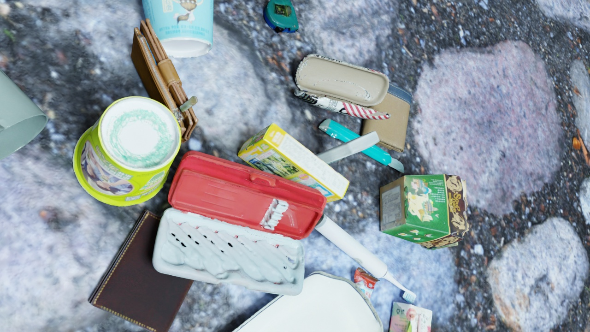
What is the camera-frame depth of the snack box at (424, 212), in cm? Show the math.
Edges: (379, 212), (466, 212)
Physical span across the line of sight: about 14.2 cm
Span in the image = 466 - 379 = 87 px
Focal length: about 420 px
Distance from the camera = focal length * physical span / span in the image = 420 * 14.2 / 87 = 68.6 cm
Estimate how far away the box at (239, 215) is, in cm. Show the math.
Edges: (157, 231), (304, 272)
Physical span across the line of sight: about 19.3 cm
Span in the image = sqrt((304 - 157)^2 + (272 - 231)^2) = 153 px
Distance from the camera = focal length * physical span / span in the image = 420 * 19.3 / 153 = 53.0 cm
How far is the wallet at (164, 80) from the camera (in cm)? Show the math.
Edges: (134, 28), (189, 138)
Physical span across the line of sight: about 14.8 cm
Span in the image = sqrt((189 - 134)^2 + (138 - 28)^2) = 123 px
Distance from the camera = focal length * physical span / span in the image = 420 * 14.8 / 123 = 50.5 cm
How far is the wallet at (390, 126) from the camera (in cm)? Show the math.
Edges: (404, 90), (379, 145)
Physical span across the line of sight: about 10.7 cm
Span in the image = sqrt((404 - 379)^2 + (145 - 90)^2) = 60 px
Distance from the camera = focal length * physical span / span in the image = 420 * 10.7 / 60 = 74.9 cm
